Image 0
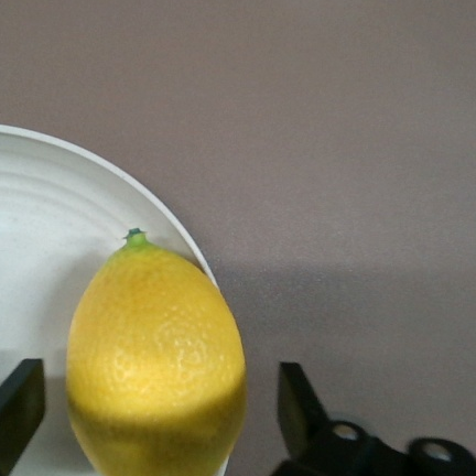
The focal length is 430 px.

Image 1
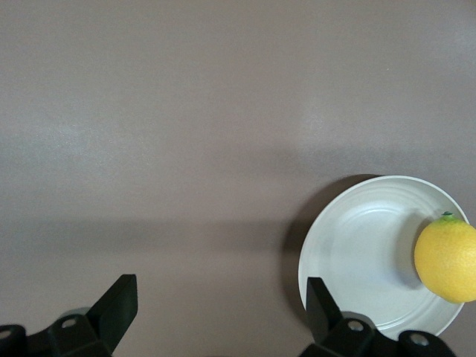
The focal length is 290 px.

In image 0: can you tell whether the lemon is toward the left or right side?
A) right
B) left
B
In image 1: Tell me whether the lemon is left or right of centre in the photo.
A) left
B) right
B
